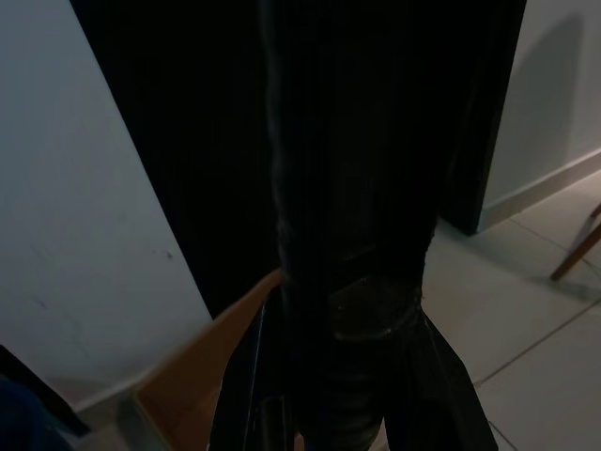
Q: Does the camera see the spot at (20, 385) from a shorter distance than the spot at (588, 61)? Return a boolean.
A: true
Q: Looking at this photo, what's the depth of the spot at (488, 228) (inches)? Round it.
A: The spot at (488, 228) sits about 43 inches away.
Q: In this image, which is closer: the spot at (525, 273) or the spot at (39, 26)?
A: That would be the spot at (39, 26).
